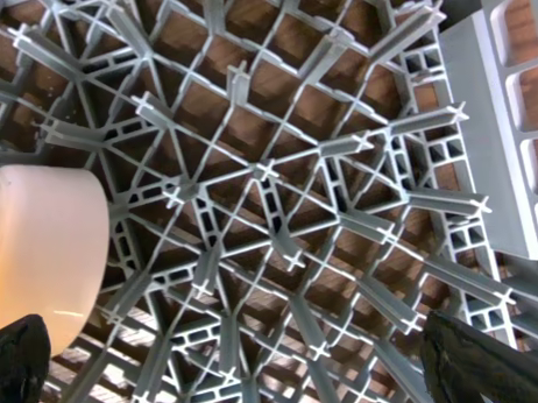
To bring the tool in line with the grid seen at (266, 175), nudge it right.
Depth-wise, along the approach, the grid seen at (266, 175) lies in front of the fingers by 19.3 centimetres.
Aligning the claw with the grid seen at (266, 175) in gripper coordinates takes 2.8 centimetres to the right and 2.3 centimetres down.
